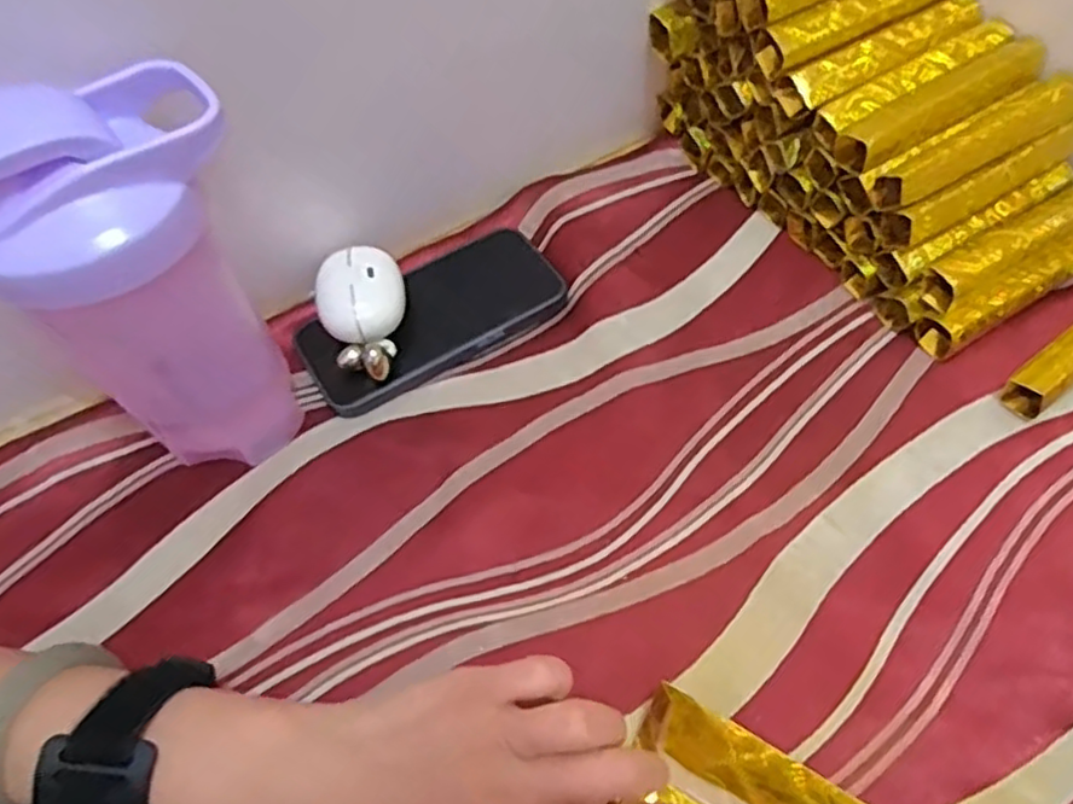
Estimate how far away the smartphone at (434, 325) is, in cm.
44.0
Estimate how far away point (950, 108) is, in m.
0.411
